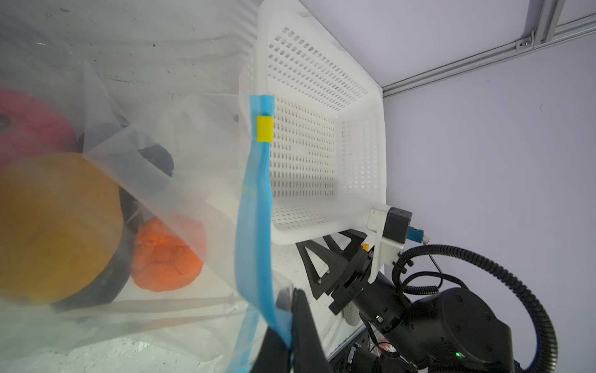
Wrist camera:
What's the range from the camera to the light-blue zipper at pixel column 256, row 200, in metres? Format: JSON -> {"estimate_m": 0.097}
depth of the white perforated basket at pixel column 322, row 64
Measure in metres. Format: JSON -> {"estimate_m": 0.334}
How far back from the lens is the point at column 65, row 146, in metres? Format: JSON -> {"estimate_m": 0.180}
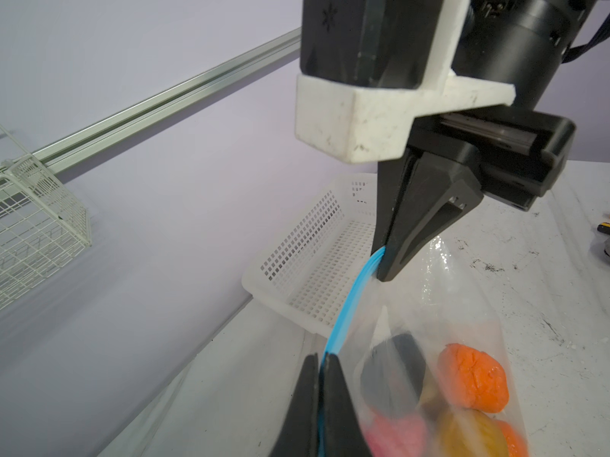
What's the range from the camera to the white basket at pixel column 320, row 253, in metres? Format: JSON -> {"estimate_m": 0.605}
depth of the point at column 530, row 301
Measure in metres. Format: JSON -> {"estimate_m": 0.363}
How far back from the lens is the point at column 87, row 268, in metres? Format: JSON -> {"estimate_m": 0.424}
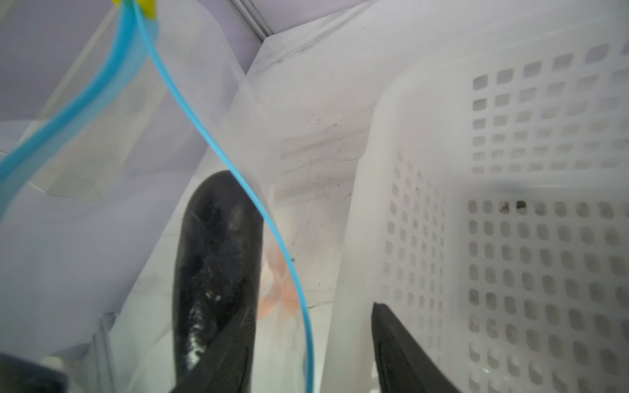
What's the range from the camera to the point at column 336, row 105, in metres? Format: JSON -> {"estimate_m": 0.319}
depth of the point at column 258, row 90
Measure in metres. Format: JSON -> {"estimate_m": 0.472}
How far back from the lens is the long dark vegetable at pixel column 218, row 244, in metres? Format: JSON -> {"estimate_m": 0.111}
